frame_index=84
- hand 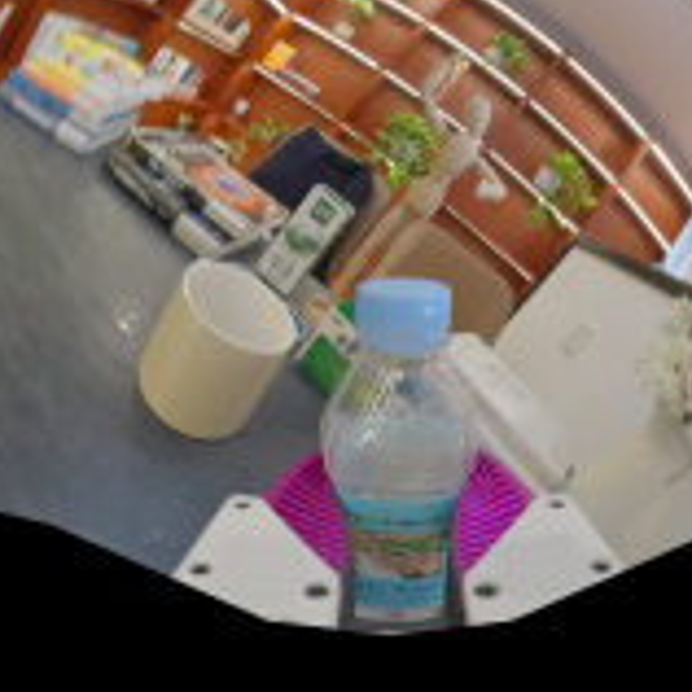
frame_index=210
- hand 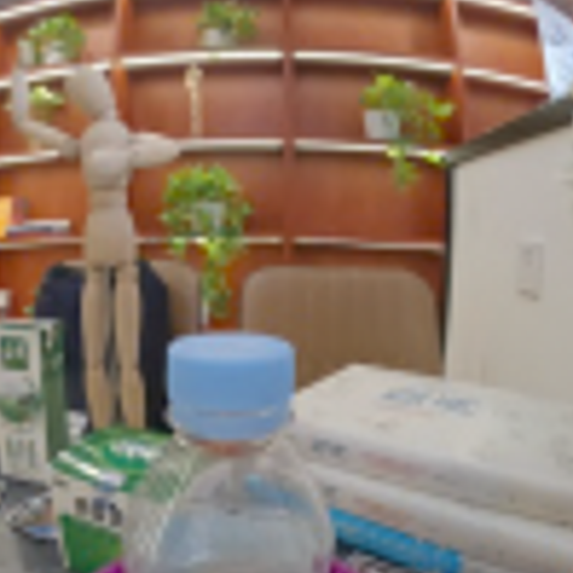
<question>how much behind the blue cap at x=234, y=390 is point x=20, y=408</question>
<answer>24.3 cm</answer>
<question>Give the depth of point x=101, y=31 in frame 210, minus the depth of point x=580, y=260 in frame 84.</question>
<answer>121.2 cm</answer>
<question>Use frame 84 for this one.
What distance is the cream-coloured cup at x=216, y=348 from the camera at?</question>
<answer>20.1 cm</answer>
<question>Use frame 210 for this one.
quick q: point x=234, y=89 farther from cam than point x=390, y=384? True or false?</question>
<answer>True</answer>
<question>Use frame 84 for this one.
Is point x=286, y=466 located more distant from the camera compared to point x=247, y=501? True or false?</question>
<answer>True</answer>
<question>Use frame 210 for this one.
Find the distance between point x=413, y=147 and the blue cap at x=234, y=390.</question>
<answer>223.4 cm</answer>
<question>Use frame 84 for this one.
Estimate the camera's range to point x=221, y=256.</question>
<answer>42.4 cm</answer>
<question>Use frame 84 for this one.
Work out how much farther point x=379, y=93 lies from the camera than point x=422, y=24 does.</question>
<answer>41.4 cm</answer>
